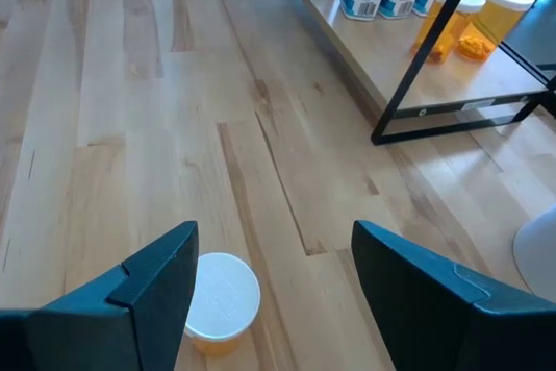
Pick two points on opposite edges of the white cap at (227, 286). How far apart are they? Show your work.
Physical size ≈ 4.3 cm
Opposite edges: (217, 341), (233, 255)
Size in pixels = √((233 − 217)² + (341 − 255)²) = 87 px
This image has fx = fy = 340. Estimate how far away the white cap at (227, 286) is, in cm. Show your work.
Depth = focal length × physical size / size in pixels = 340 × 4.3 / 87 = 16.8 cm
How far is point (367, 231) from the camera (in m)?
0.096
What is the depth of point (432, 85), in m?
0.332
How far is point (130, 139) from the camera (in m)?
0.316
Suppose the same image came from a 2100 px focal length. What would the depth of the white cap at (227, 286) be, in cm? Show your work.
Depth = focal length × physical size / size in pixels = 2100 × 4.3 / 87 = 103.8 cm
